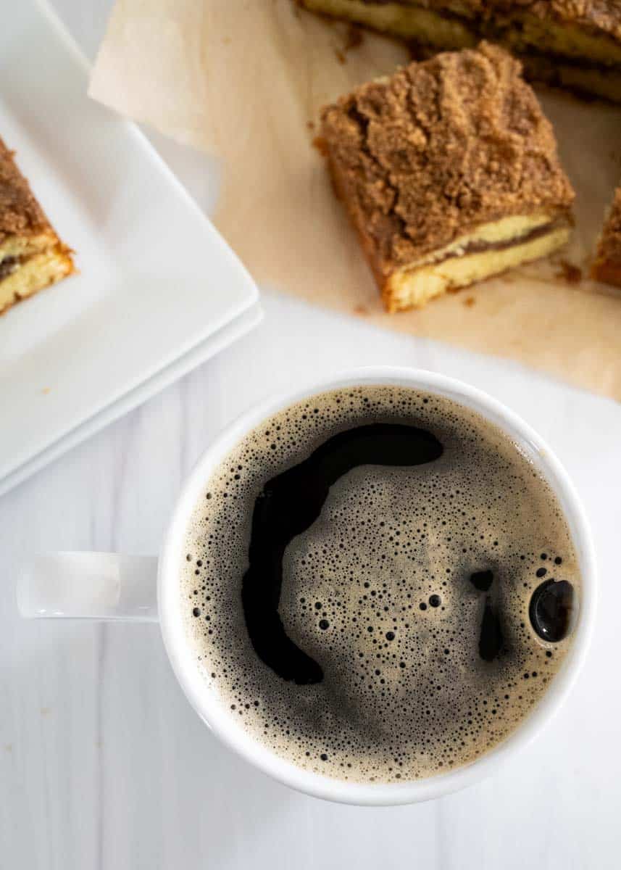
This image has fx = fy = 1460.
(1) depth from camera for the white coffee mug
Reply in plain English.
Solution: The camera sees the white coffee mug at a depth of 29.5 cm.
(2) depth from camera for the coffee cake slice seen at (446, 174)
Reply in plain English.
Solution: The camera sees the coffee cake slice seen at (446, 174) at a depth of 36.9 cm.
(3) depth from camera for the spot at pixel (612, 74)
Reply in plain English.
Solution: The camera sees the spot at pixel (612, 74) at a depth of 39.4 cm.
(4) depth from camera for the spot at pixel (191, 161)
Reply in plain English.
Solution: The camera sees the spot at pixel (191, 161) at a depth of 38.2 cm.
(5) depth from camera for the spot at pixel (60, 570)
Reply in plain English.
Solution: The camera sees the spot at pixel (60, 570) at a depth of 30.0 cm.
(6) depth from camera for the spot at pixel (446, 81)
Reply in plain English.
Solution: The camera sees the spot at pixel (446, 81) at a depth of 37.4 cm.
